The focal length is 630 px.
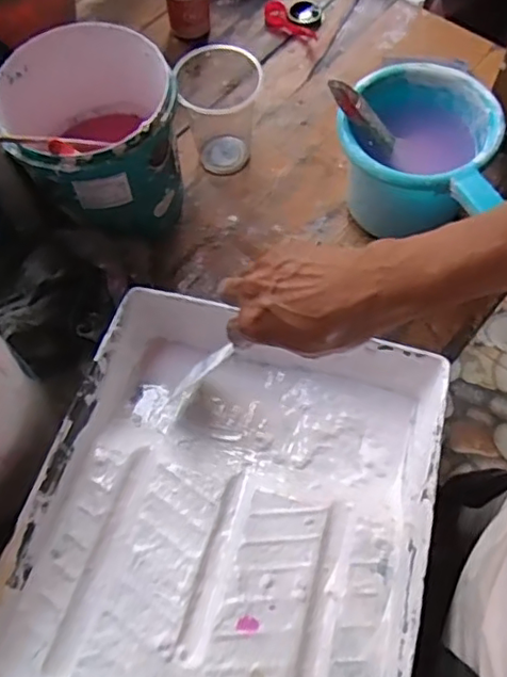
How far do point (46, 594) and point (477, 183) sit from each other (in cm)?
47.8

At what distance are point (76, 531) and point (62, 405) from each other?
0.478 feet

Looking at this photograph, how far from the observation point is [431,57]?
30.32 inches

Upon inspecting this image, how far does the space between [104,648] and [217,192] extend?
1.527 ft

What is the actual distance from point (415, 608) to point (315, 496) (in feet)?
0.388

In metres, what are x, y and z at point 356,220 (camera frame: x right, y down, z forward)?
(0.109, -0.126, 0.674)

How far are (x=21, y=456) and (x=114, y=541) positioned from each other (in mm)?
113

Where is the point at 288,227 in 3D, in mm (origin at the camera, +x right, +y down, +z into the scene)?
(37, -120, 681)

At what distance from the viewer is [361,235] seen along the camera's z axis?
0.673 meters

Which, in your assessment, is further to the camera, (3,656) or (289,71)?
(289,71)

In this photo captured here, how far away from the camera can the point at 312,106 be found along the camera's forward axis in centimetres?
74.8

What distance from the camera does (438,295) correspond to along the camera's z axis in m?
0.356

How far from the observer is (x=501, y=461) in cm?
129.3

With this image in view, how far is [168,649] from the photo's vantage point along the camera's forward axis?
46.0 cm

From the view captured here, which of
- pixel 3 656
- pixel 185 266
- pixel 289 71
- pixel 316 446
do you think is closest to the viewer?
pixel 3 656

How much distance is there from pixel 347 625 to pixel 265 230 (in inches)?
15.42

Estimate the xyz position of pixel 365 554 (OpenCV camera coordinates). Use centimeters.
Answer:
(8.6, 16.5, 49.4)

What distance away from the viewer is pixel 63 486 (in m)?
0.523

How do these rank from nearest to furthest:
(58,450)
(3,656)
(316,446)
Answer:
1. (3,656)
2. (58,450)
3. (316,446)

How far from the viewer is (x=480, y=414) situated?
4.455 feet

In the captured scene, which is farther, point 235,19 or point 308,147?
point 235,19

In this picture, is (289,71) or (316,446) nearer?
(316,446)

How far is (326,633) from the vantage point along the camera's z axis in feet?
1.551
